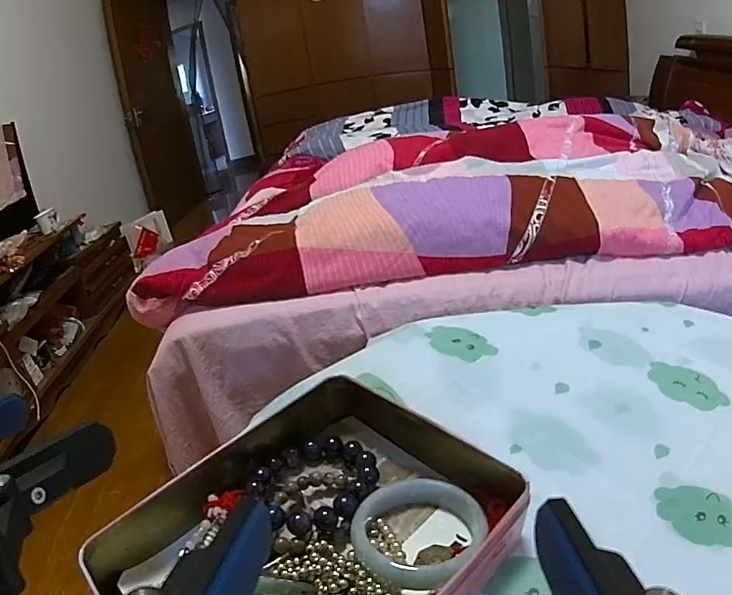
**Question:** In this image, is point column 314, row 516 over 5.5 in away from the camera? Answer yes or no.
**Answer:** yes

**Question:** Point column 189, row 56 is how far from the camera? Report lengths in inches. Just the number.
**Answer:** 148.5

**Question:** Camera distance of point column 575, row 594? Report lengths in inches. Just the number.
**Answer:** 2.9

